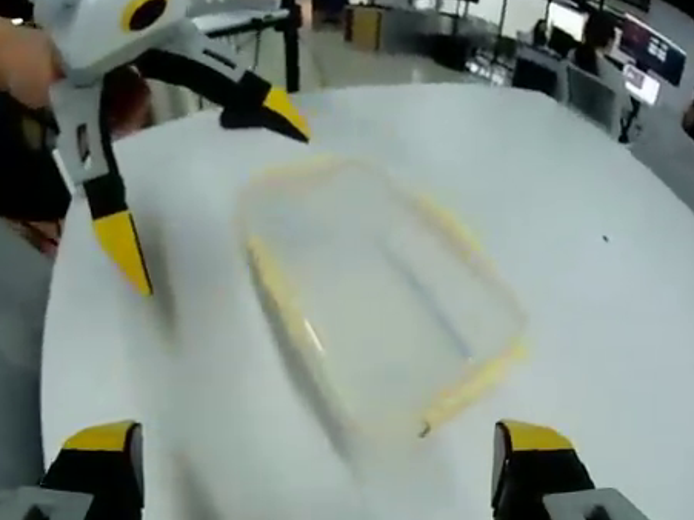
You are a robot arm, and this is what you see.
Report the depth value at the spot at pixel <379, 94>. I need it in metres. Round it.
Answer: 0.55 m.
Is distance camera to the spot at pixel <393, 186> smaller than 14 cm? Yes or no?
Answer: No.
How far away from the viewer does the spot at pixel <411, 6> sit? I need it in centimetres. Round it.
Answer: 383 cm.
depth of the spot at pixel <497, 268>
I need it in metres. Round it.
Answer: 0.26 m.
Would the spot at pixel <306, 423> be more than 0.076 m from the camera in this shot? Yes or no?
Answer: Yes.
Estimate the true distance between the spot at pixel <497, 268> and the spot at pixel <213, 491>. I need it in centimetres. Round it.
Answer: 27 cm.
